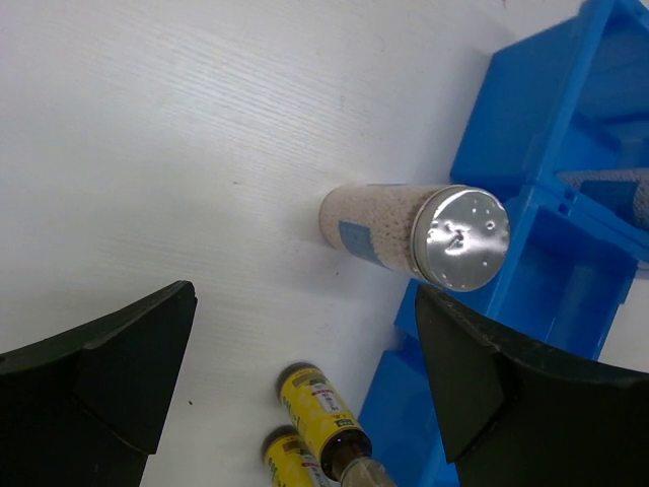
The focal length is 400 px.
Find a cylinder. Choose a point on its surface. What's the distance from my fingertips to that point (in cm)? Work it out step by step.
Where the fingertips would meet: pixel (302, 292), depth: about 14.9 cm
Cylinder: pixel (442, 235), depth: about 20.6 cm
Ahead = object depth - fingertip depth = 20.6 - 14.9 = 5.7 cm
Right of the fingertips: about 7.0 cm
Down from the fingertips: about -2.3 cm
Straight-line distance = sqrt(ahead^2 + right^2 + down^2) = sqrt(5.7^2 + 7.0^2 + (-2.3)^2) = 9.3 cm
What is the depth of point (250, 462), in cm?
35.1
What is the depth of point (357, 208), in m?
0.28
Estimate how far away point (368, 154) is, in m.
0.35
